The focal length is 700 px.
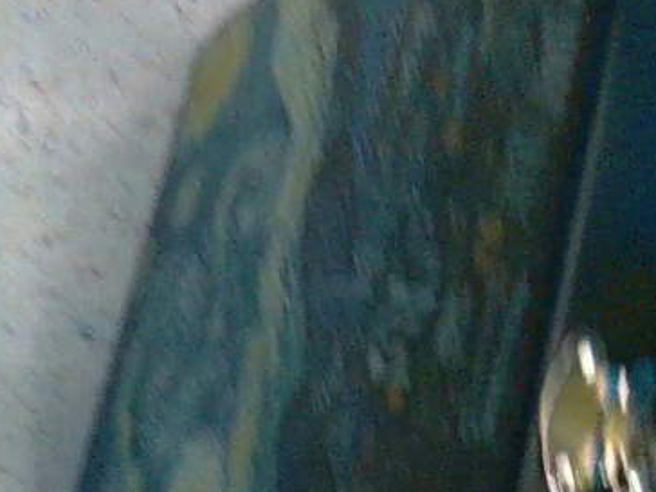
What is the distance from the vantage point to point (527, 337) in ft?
0.353

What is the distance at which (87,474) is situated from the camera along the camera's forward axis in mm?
225

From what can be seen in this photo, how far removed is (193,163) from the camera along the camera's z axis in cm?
23.3

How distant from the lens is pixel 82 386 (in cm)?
23.4

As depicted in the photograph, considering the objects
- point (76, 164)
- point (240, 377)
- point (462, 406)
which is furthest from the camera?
point (76, 164)

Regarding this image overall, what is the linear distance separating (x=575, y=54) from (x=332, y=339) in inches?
2.75

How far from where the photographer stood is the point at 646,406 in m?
0.113

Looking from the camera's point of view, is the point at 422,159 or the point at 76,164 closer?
the point at 422,159

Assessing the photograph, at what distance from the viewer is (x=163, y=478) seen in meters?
0.183

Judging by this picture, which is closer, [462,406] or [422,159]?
[462,406]

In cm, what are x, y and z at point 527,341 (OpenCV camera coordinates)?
(3.0, 1.5, 10.8)

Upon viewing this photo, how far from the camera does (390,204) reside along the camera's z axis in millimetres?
147

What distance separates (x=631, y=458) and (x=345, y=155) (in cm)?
8.6

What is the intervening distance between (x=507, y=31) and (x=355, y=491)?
0.090 metres

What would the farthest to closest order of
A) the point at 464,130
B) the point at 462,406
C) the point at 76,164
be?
the point at 76,164
the point at 464,130
the point at 462,406

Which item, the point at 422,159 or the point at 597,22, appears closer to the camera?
the point at 597,22

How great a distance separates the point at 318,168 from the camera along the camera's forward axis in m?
0.169

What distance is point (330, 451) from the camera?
0.141m

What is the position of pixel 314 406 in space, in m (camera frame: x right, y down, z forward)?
(-0.003, 0.034, 0.148)

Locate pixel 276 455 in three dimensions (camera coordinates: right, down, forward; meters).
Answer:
(-0.012, 0.047, 0.153)

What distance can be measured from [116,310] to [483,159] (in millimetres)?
156

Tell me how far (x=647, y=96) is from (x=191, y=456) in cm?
12.9

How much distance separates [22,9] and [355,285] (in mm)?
164
